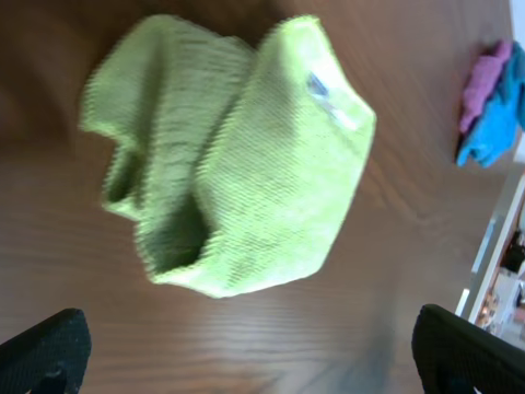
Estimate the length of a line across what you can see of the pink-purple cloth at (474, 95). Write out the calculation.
Physical size ≈ 12.6 cm
Edges: (459, 126), (502, 40)
Size in pixels = √((502 − 459)² + (126 − 40)²) = 96 px
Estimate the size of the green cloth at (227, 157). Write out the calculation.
Physical size ≈ 10.6 cm
Edges: (226, 296), (228, 37)
Size in pixels = √((228 − 226)² + (296 − 37)²) = 259 px
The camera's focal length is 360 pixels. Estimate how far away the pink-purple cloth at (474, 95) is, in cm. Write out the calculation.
Distance from the camera = focal length × physical size / size in pixels = 360 × 12.6 / 96 = 47.2 cm
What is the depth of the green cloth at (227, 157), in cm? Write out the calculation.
Distance from the camera = focal length × physical size / size in pixels = 360 × 10.6 / 259 = 14.7 cm
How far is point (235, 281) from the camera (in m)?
0.157
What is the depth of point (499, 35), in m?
0.507
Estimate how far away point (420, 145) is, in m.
0.406
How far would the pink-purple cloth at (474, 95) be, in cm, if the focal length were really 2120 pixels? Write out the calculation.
Distance from the camera = focal length × physical size / size in pixels = 2120 × 12.6 / 96 = 278.2 cm
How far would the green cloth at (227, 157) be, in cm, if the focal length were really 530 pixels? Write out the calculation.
Distance from the camera = focal length × physical size / size in pixels = 530 × 10.6 / 259 = 21.7 cm
